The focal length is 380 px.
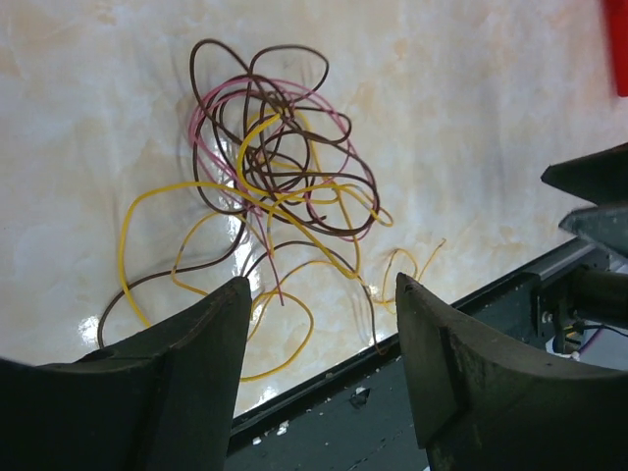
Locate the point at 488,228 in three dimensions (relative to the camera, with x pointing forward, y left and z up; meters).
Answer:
(0.358, -0.158, 0.007)

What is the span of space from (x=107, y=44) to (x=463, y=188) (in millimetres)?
274

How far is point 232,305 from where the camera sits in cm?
11.8

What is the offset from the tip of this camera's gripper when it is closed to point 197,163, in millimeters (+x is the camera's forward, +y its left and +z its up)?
(47, 63, 56)

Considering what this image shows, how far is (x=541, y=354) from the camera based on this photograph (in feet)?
0.243

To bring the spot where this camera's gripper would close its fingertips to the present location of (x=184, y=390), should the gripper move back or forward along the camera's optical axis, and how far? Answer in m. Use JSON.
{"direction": "back", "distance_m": 0.070}

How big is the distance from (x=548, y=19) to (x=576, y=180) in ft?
0.651

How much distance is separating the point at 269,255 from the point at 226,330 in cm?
11.4

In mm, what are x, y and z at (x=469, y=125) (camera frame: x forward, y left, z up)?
(322, -127, 94)

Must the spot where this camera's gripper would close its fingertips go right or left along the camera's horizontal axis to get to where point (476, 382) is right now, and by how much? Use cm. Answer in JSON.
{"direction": "right", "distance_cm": 2.7}

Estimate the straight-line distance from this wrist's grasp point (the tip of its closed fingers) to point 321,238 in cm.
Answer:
9.9

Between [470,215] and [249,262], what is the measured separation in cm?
21.3

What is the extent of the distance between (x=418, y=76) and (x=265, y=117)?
0.435 feet

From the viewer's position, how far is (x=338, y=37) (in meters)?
0.235

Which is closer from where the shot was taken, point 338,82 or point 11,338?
point 11,338

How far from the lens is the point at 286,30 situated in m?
0.215

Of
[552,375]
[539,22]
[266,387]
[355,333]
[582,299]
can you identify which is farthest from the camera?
[582,299]

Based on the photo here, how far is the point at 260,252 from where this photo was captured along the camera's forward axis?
22.3cm

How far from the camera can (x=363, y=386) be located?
284 mm

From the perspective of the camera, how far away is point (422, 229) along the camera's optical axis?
0.303 metres

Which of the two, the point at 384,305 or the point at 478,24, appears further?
the point at 478,24

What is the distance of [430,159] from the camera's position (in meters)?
0.298

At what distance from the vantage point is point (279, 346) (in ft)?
0.784

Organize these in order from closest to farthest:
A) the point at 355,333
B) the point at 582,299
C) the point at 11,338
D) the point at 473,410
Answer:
the point at 473,410 < the point at 11,338 < the point at 355,333 < the point at 582,299

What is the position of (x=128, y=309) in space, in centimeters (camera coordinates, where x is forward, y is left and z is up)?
(18.5, 9.3, -3.6)

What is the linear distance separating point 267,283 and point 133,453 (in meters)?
0.164
